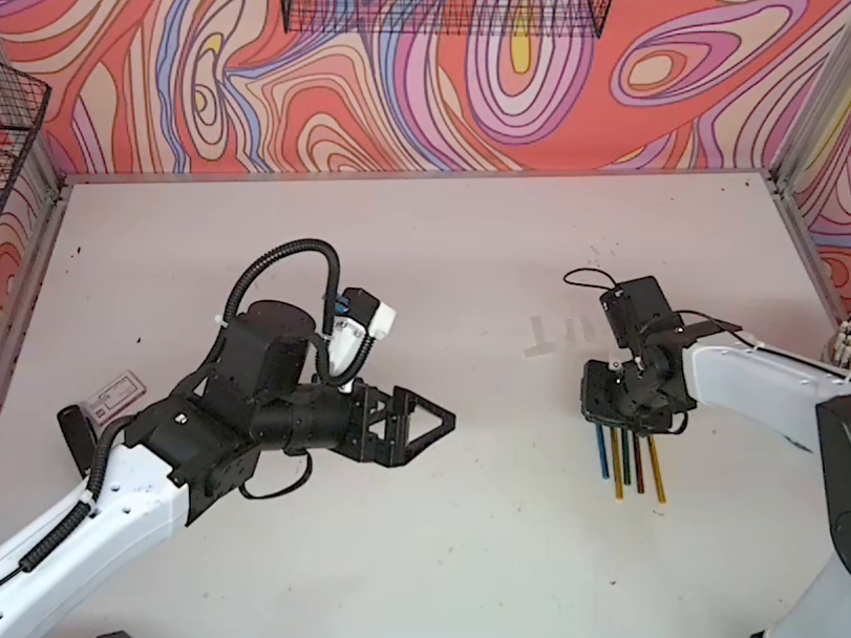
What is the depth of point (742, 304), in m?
1.083
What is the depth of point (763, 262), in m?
1.129
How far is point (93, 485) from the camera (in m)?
0.504
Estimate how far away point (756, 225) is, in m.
1.176
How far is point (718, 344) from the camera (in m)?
0.672
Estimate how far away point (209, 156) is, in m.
1.230
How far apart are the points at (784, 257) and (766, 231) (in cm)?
5.1
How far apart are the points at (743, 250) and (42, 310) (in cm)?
101.6
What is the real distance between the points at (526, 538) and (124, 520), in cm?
52.3
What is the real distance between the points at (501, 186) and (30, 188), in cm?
75.0
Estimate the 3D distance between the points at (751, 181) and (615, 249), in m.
0.290
